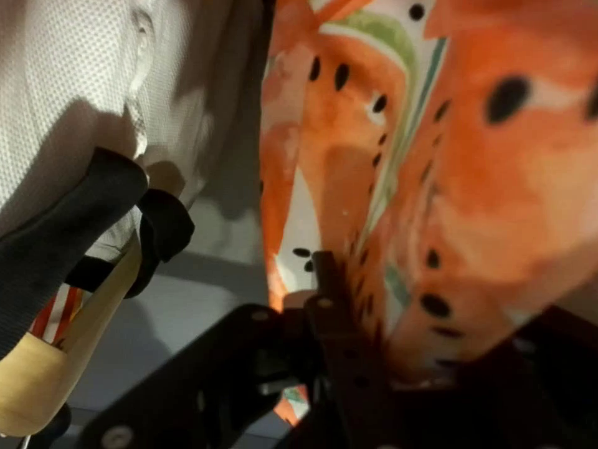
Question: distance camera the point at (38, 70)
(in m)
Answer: about 0.173 meters

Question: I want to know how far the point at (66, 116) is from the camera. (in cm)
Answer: about 19.2 centimeters

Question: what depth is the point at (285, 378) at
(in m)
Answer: about 0.122 meters

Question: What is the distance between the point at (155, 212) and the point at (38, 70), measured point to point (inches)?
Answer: about 4.4 inches

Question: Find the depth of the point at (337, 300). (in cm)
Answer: about 12.9 centimeters

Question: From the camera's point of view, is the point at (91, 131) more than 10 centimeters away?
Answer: yes

